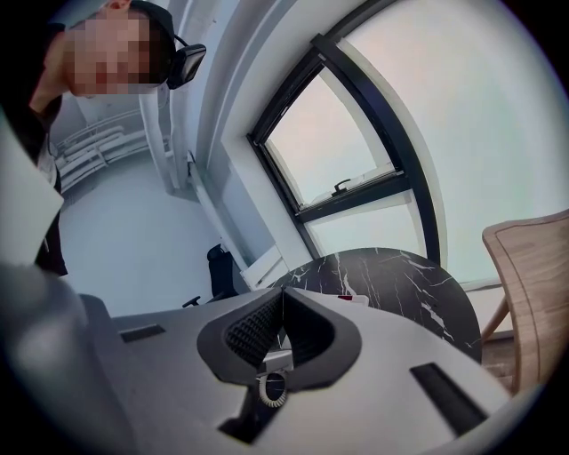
pixel column 390, row 298 vs pixel column 289, row 214, which is further away
Answer in a sentence.
Answer:
The more distant is pixel column 289, row 214.
What's the camera's distance to pixel column 247, row 143? (in cm) Answer in a sentence.
Answer:
I'd estimate 110.2 cm.
Camera distance of pixel column 215, row 253? (in cm) Tell me briefly.
Answer:
157.4 cm.
How far from the camera would you say pixel column 382, row 235 is? (in cm) Tell me briefly.
Answer:
About 76.4 cm from the camera.
Checking: how far is pixel column 172, row 300 from my camera right now? (in cm) Tell me briefly.
Answer:
Somewhere near 130.1 cm.
Determine whether pixel column 303, row 232 is positioned at a distance of less than 270 cm from the camera.
Answer:
yes
What's the distance between pixel column 247, row 143 and pixel column 289, row 214? (in cm) Answer in a sentence.
Answer:
That's roughly 76.4 cm.
